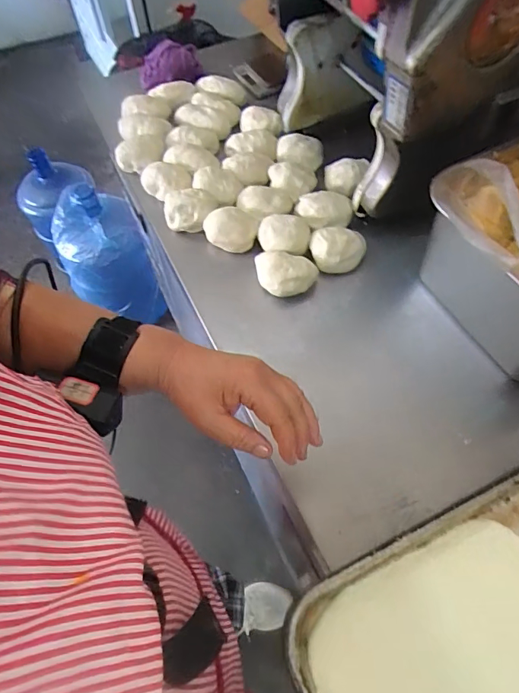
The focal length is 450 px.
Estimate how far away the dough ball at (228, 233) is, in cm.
66.0
